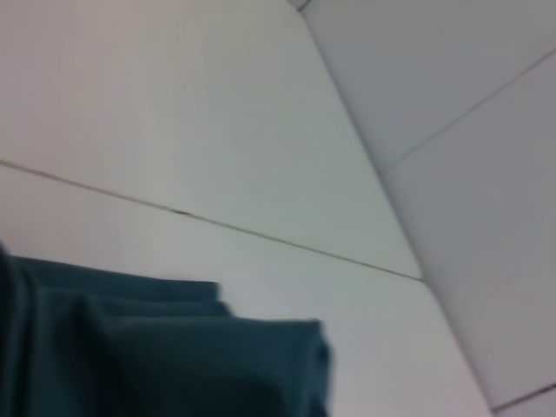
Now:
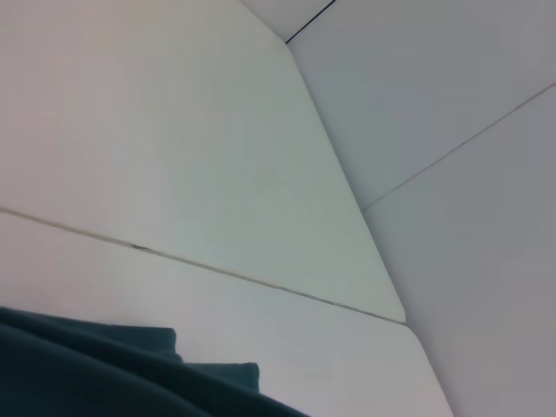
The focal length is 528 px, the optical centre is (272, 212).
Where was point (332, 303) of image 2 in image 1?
[354, 261]
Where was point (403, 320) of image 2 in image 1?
[420, 276]
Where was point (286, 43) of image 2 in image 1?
[299, 10]
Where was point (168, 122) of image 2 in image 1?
[197, 95]
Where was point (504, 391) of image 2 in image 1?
[517, 339]
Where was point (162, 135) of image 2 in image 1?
[192, 107]
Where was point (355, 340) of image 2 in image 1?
[376, 294]
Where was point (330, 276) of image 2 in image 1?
[351, 236]
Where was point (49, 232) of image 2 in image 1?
[107, 200]
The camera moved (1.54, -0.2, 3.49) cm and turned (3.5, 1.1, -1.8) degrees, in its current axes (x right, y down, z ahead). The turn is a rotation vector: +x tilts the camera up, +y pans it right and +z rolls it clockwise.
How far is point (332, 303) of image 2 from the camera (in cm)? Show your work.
Match in image 1: (354, 261)
Lens distortion: small
Without the rotation = (354, 261) rotated by (-3.5, -1.1, 1.8) degrees = (342, 296)
Shift in x = 342 - 332 = 10 px
Pixels from centre = 342 - 272 = 70 px
Depth = (focal length * move right - pixels from centre * move ahead) / shift = (528 * 1.54 - 70 * 3.49) / 10 = (813.12 - 244.3) / 10 = 568.82 / 10 = 56.9 cm
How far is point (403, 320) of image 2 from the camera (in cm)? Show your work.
Match in image 1: (420, 276)
Lens distortion: small
Without the rotation = (420, 276) rotated by (-3.5, -1.1, 1.8) degrees = (408, 313)
Shift in y = 313 - 320 = -7 px, too small to triangulate
Estimated depth: about 71.2 cm
